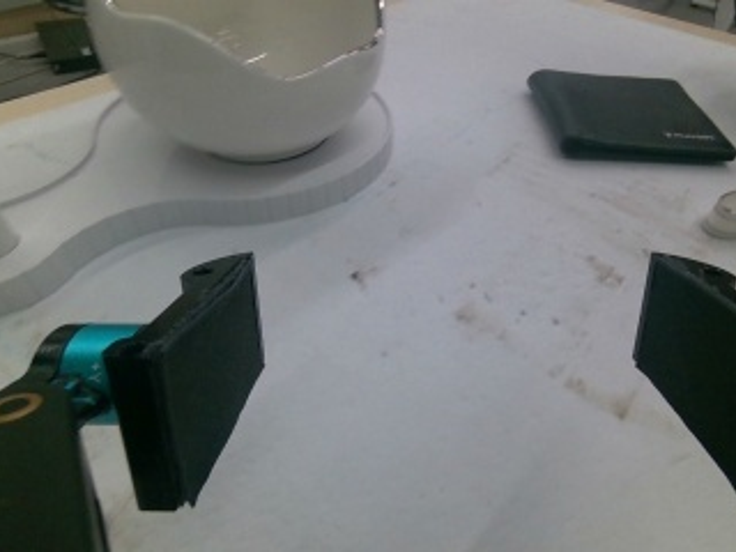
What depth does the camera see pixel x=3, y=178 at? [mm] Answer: Around 267 millimeters.
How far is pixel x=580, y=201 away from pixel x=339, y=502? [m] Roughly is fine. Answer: Around 0.21 meters.
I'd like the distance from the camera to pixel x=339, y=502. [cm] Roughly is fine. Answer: Around 15 centimeters.
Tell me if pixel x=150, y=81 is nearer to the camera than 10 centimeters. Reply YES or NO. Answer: NO.
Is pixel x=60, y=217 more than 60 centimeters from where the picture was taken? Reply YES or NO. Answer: NO.
